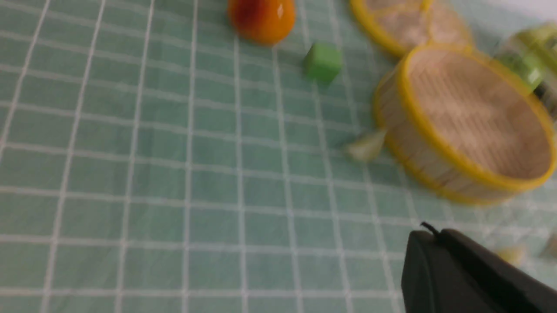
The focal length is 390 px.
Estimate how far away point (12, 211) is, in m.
0.302
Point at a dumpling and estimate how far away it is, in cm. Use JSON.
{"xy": [365, 146], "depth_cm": 45.4}
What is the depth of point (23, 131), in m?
0.334
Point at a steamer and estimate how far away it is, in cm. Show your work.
Location: (417, 144)
Opposite edges: (393, 69), (540, 185)
Size in the image = √((540 − 393)² + (185 − 69)²) = 187 px
True size ≈ 21.4 cm
Depth = focal length × true size / size in the image = 390 × 21.4 / 187 = 44.6 cm
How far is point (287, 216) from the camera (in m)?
0.386
